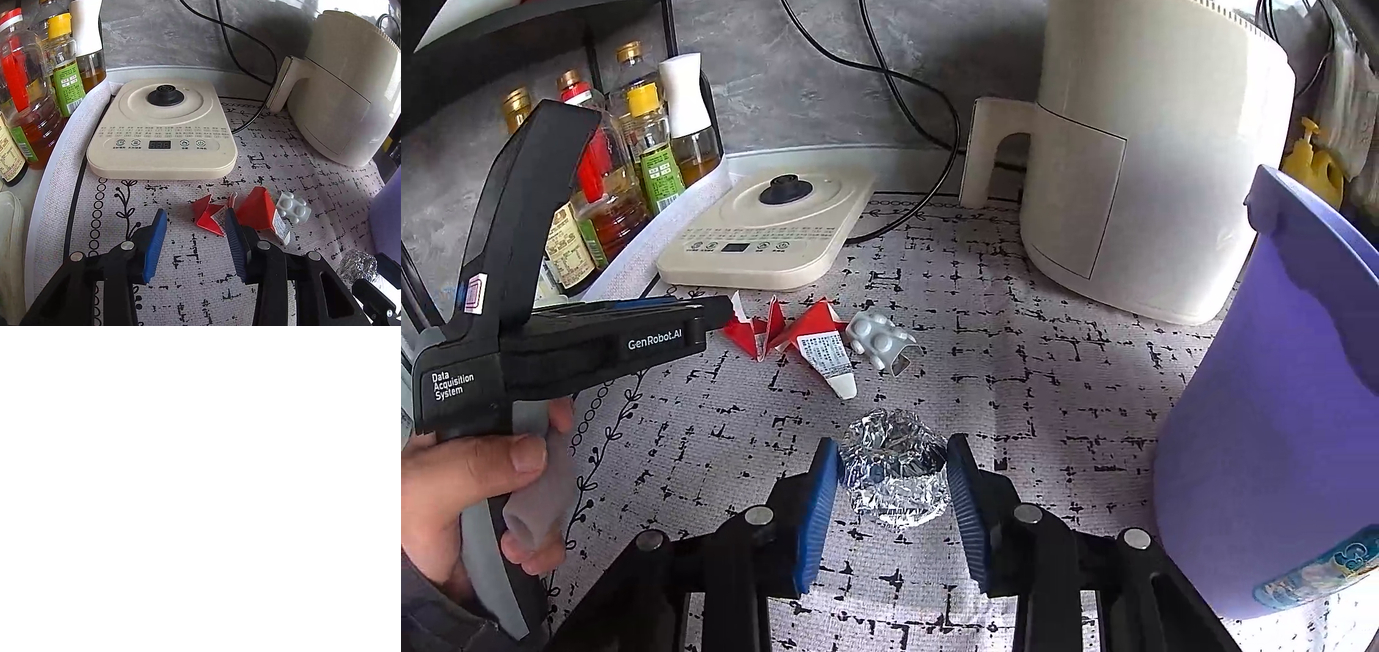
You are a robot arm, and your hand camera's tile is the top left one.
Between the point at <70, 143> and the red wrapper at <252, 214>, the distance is 226 mm.
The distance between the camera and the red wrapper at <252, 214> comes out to 150 mm.
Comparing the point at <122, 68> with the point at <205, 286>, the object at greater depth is the point at <122, 68>.
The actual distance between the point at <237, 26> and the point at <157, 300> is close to 419 mm.
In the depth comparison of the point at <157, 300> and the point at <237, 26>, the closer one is the point at <157, 300>.
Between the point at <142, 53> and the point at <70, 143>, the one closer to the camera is the point at <70, 143>.
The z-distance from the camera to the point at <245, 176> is 209 mm.
